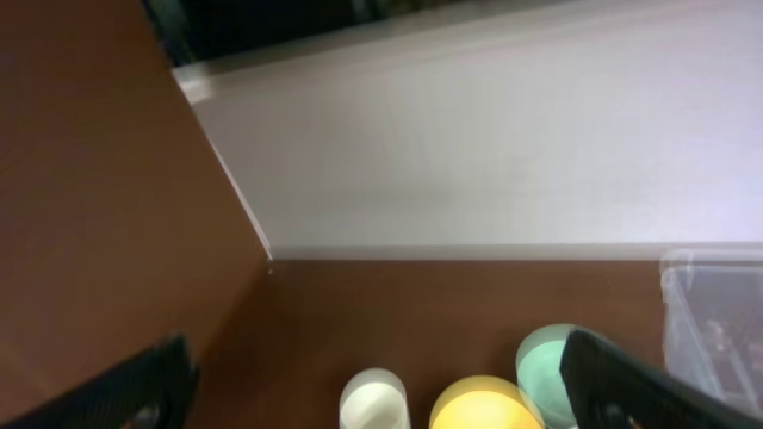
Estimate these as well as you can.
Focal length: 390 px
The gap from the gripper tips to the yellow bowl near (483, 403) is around 42 centimeters.
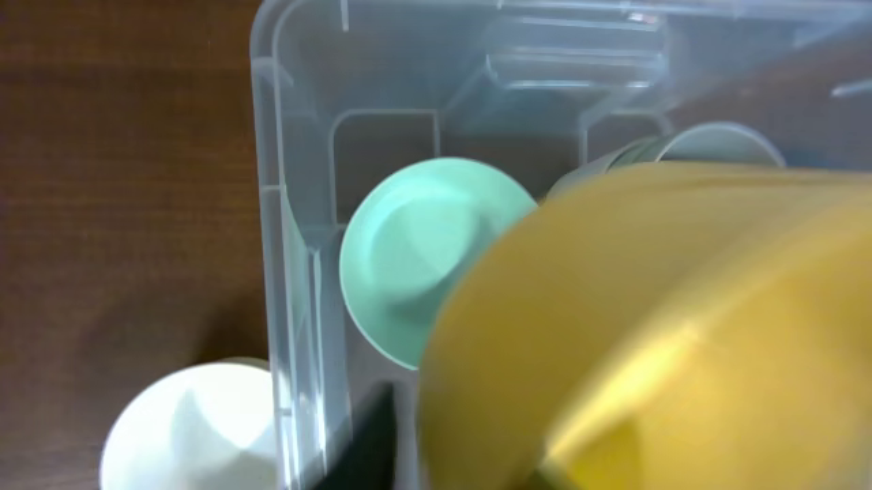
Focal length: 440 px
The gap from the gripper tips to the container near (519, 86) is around 20 centimeters.
